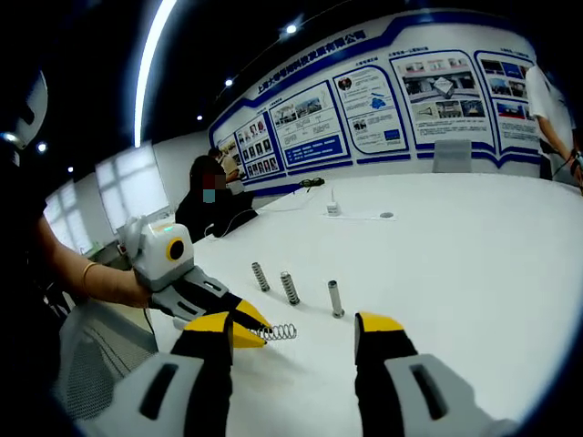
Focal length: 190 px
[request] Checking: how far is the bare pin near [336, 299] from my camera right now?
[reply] 22.5 centimeters
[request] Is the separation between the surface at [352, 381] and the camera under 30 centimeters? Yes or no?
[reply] Yes
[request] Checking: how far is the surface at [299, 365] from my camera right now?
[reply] 17.8 centimeters
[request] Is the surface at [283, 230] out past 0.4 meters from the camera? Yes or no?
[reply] Yes
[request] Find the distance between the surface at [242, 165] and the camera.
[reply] 393.2 centimeters
